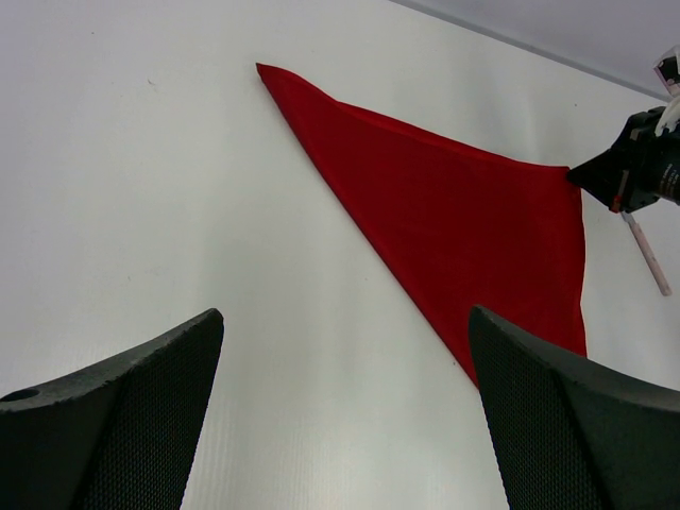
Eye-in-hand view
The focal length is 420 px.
| how much farther the surface at [497, 276] is than the surface at [49, 147] | 14.0 centimeters. |
| distance camera to the utensil at [649, 253] | 62.9 centimeters. |
| the surface at [397, 413] distance from viewpoint | 41.8 centimeters. |
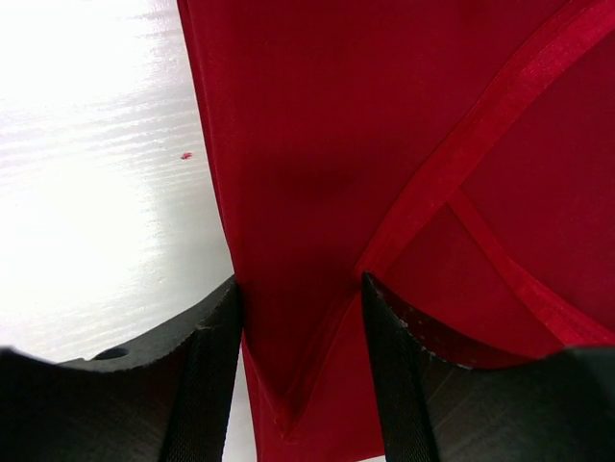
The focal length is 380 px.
| distance camera to the napkin at [318, 144] | 13.3 centimeters. |
| the surface at [176, 255] distance from viewpoint | 14.3 centimeters. |
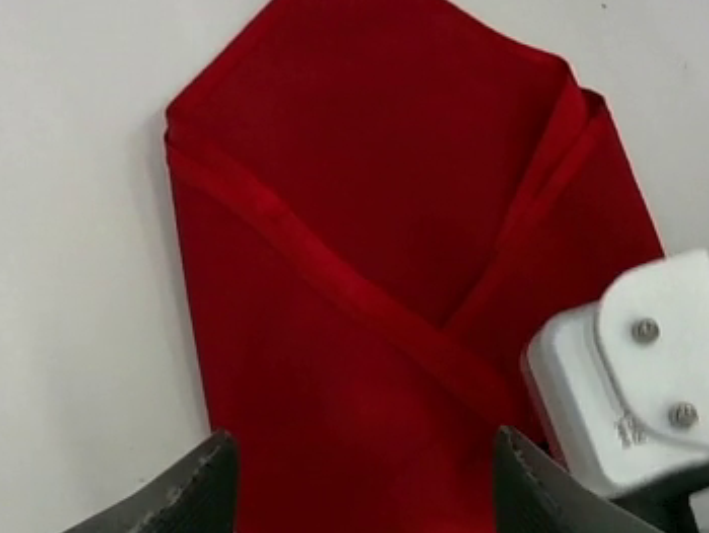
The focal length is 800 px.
| distance camera to the surface at [150, 525] | 9.8 centimeters. |
| the napkin at [355, 223] distance from viewpoint | 36.5 centimeters. |
